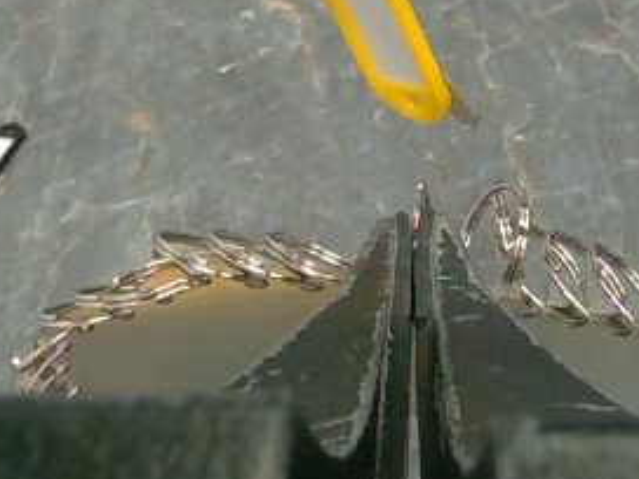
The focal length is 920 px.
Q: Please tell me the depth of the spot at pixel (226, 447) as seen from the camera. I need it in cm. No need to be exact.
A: 3 cm.
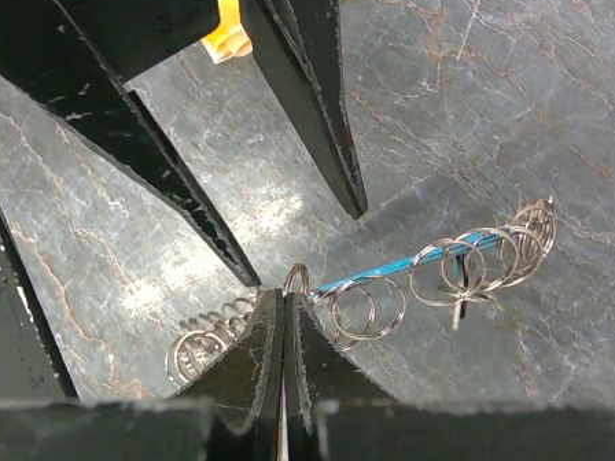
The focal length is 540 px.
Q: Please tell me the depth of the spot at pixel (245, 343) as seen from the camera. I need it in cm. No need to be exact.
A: 11 cm.
